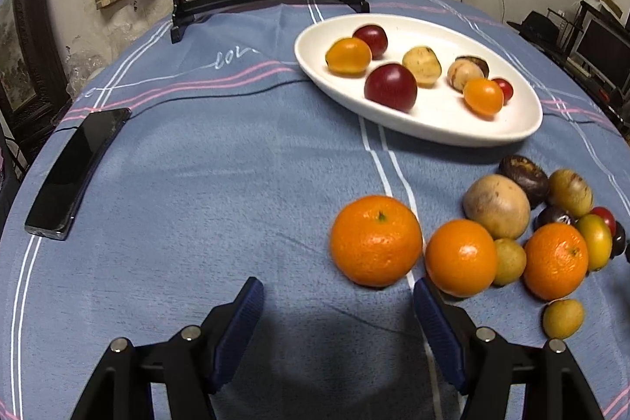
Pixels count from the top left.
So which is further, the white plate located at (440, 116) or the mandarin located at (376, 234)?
white plate
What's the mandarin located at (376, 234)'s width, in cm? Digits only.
4.2
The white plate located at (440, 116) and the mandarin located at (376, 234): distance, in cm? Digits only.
15.0
